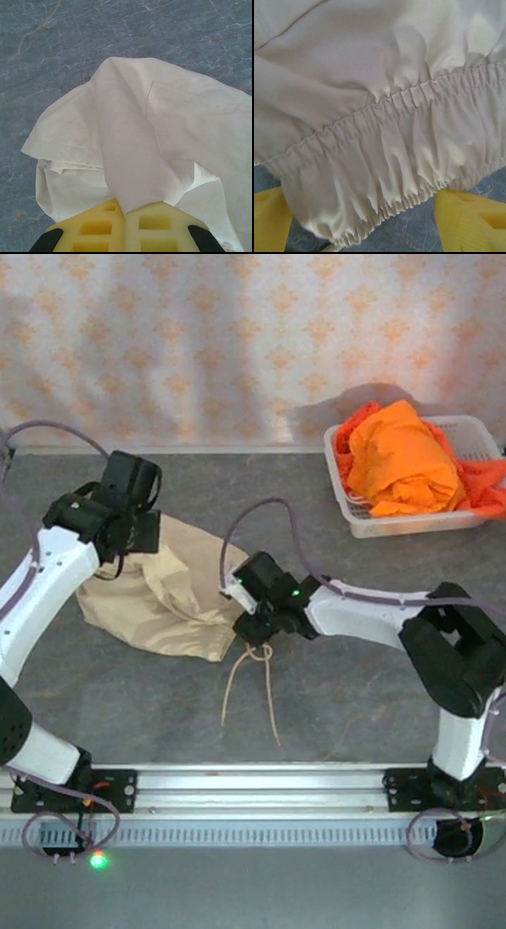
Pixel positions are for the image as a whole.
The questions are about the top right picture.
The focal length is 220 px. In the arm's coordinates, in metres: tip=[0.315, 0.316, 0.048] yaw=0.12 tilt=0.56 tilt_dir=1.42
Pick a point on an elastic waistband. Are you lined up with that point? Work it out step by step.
Elastic waistband: pixel (406, 144)
Where the gripper would land: (364, 197)
Offset right in the picture ≈ 0.015 m
Offset up in the picture ≈ 0.022 m
Picture right, in the arm's axes = (cos(yaw), sin(yaw)) = (cos(0.12), sin(0.12)) = (0.993, 0.120)
Picture up, in the arm's axes = (-sin(yaw), cos(yaw)) = (-0.120, 0.993)
Move = offset right × picture right + offset up × picture up = 0.015 × (0.993, 0.120) + 0.022 × (-0.120, 0.993) = (0.012, 0.024) m
Goal = tip + move = (0.315, 0.316) + (0.012, 0.024) = (0.327, 0.340) m
Length of the move = √(0.012² + 0.024²) = 0.027 m
Lined up (within 0.02 m)? 0.027 ≥ 0.02, so no
